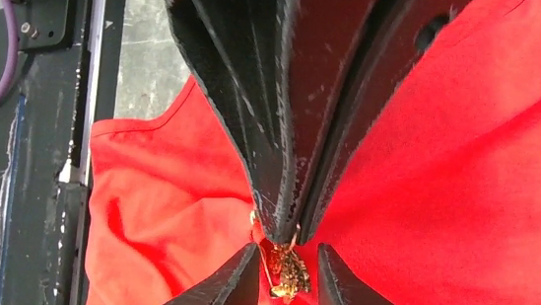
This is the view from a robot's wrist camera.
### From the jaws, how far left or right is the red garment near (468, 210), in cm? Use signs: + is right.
10.4

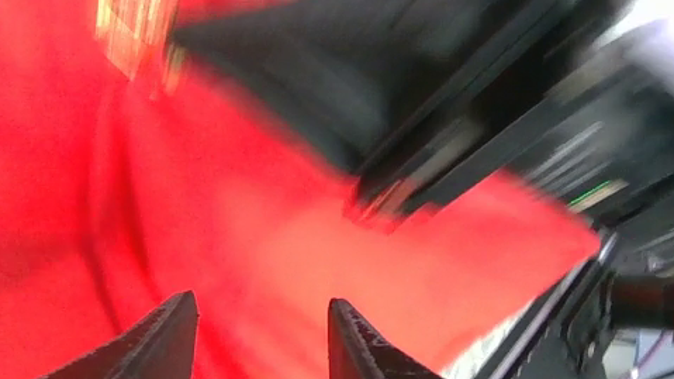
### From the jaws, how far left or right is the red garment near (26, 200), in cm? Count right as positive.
-11.4

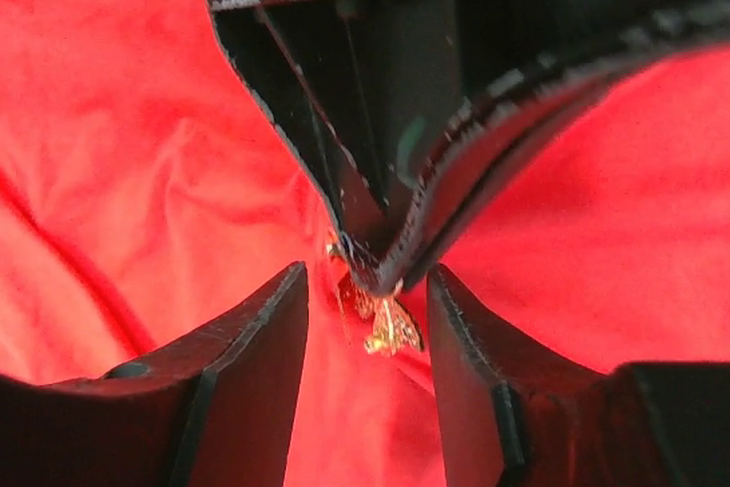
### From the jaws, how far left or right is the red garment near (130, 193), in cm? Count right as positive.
-10.2

